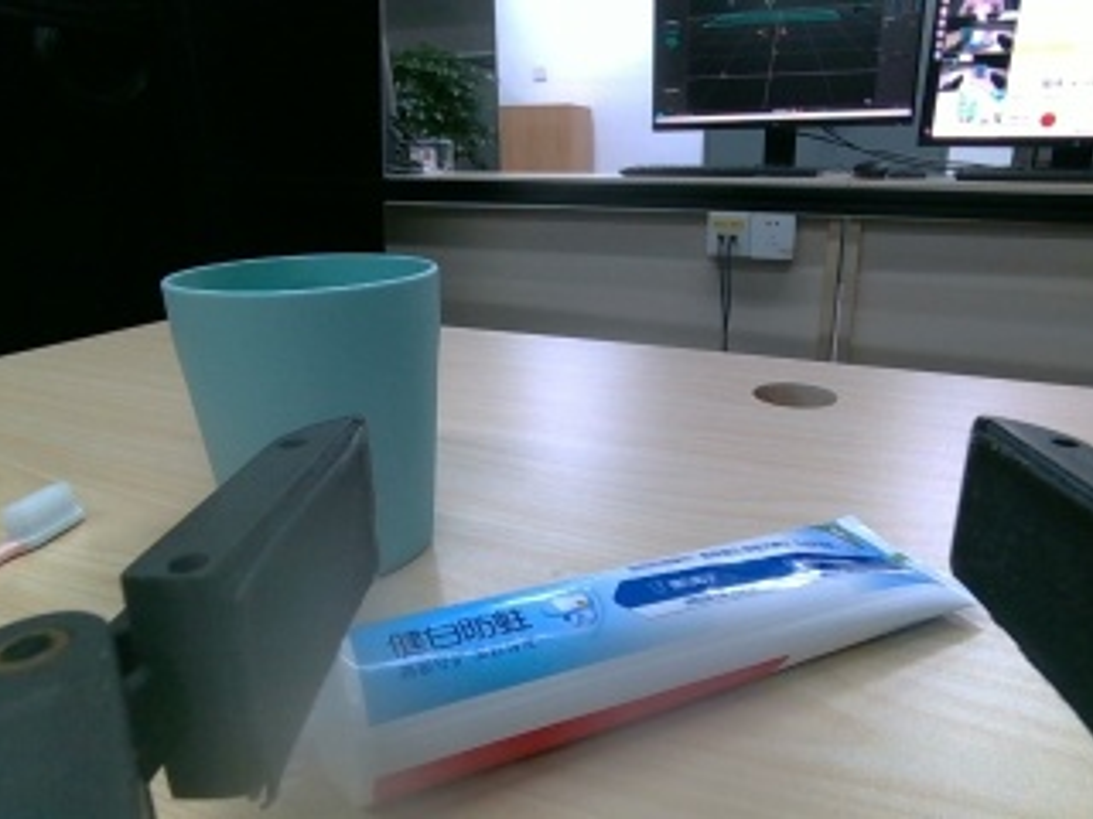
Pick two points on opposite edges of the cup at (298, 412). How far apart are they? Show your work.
Physical span: about 7.2 cm
Opposite edges: (196, 412), (435, 412)
Apparent span = 435 - 196 = 239 px
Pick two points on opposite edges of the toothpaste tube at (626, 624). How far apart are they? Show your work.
Physical span: about 3.5 cm
Opposite edges: (610, 571), (654, 711)
Apparent span = sqrt((654 - 610)^2 + (711 - 571)^2) = 147 px
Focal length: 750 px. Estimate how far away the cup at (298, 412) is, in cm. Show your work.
Depth = focal length * physical span / apparent span = 750 * 7.2 / 239 = 22.6 cm
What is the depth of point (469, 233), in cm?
168.6
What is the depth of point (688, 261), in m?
1.521
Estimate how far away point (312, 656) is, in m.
0.078
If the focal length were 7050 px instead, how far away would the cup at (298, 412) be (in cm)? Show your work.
Depth = focal length * physical span / apparent span = 7050 * 7.2 / 239 = 212.4 cm
